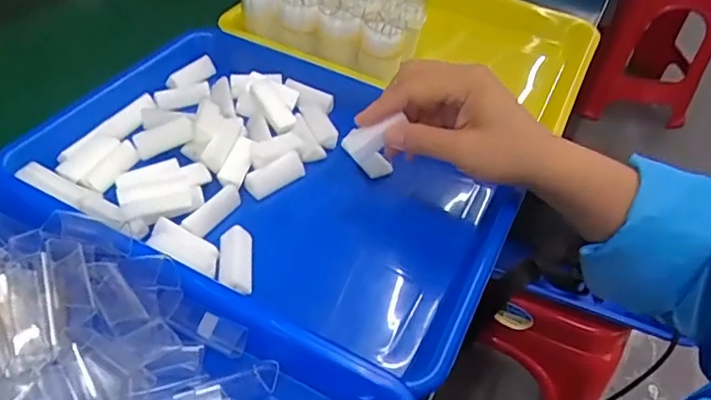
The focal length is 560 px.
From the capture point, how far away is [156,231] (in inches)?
14.22

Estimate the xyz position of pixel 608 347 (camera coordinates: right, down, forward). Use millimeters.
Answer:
(324, 189, 720)

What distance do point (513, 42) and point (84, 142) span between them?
50.0 cm

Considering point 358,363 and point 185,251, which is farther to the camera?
point 185,251

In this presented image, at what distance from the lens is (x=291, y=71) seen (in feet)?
1.619

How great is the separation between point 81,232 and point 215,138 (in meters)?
0.119

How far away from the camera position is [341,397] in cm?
29.6

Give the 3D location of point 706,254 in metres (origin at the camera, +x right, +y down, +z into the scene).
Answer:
(0.220, 0.034, 0.357)

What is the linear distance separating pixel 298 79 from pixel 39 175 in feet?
0.729

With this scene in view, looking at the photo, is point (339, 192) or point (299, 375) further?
point (339, 192)

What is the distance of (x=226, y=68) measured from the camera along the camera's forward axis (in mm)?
510

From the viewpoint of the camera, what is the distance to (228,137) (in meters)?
0.414

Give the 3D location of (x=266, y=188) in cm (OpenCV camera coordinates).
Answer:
(-6.6, -0.8, 40.8)

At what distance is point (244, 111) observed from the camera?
470 mm

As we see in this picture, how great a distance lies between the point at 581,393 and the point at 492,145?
0.561m

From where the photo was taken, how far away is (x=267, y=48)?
1.696 ft

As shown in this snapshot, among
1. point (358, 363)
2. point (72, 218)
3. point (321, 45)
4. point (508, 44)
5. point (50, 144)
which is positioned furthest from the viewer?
point (508, 44)

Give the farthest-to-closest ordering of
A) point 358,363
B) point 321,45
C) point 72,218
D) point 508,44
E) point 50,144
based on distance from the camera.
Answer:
point 508,44 > point 321,45 > point 50,144 > point 72,218 > point 358,363

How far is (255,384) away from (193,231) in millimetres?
119

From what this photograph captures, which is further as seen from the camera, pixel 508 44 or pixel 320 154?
pixel 508 44

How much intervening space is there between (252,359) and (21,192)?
0.190 meters

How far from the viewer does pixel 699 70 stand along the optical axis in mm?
1674

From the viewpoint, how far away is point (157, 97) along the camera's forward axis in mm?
463
